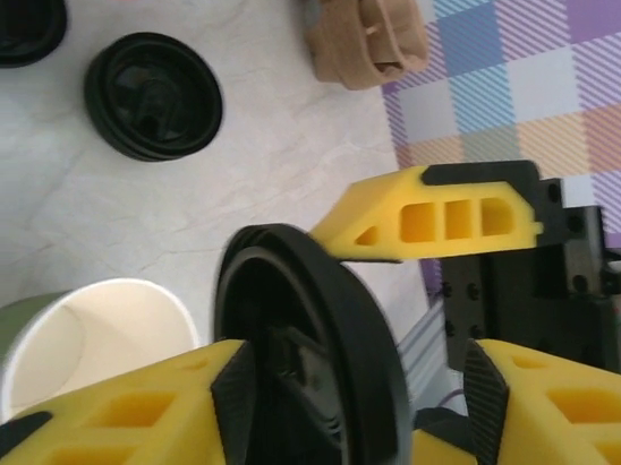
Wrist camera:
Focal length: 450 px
the black lid at column 152, row 92 how wide
Answer in a sentence. I'd say 3.5 in.
What is the distance between the camera and the pale green paper cup at column 66, row 341? Answer in a sentence. Its depth is about 11.2 in.
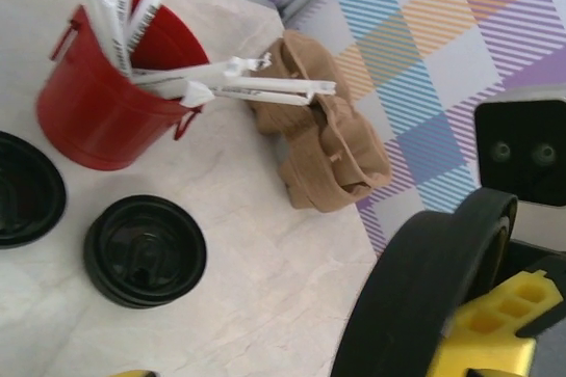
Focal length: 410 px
What is the distance between the camera and the black lid at column 144, row 253? Answer in a sentence. Its depth is about 12.9 in.
